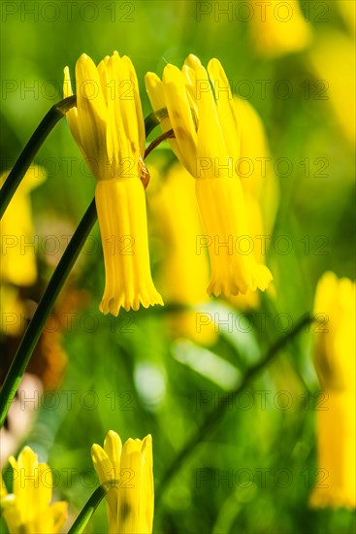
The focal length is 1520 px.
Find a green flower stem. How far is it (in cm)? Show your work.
Position in the image: (223, 406)
Opposite edges: (155, 505), (305, 317)
Apparent size = sqrt((305 - 155)**2 + (505 - 317)**2) = 241 px
Physical size ~ 4.5 cm
Distance = focal length * physical size / apparent size = 1520 * 4.5 / 241 = 28.4 cm
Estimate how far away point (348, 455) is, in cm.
31.0
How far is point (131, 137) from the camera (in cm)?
21.3
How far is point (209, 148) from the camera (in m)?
0.216
